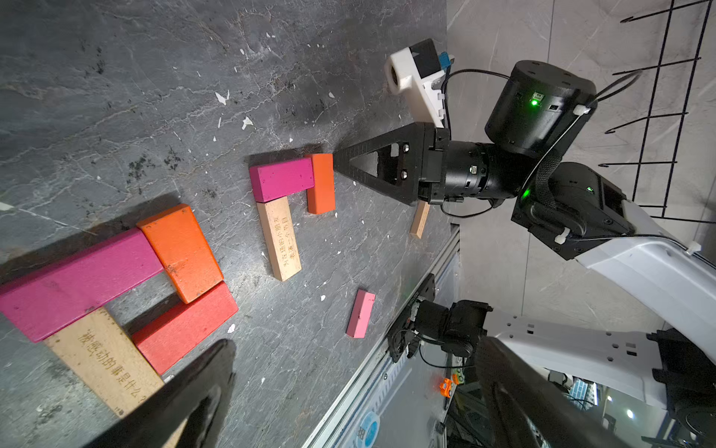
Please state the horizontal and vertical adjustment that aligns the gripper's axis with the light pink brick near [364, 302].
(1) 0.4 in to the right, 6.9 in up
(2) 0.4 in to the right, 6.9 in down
(2) 0.4 in to the right, 6.9 in down
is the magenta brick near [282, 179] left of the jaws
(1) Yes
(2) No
(1) Yes
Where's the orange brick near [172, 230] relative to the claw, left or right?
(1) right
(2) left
(2) left
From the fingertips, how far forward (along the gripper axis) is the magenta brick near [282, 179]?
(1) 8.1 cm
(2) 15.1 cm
(2) 15.1 cm
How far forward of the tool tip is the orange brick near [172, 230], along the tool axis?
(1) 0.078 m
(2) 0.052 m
(1) 0.078 m
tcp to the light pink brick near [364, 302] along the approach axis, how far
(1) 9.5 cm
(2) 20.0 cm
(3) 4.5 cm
(2) 20.0 cm
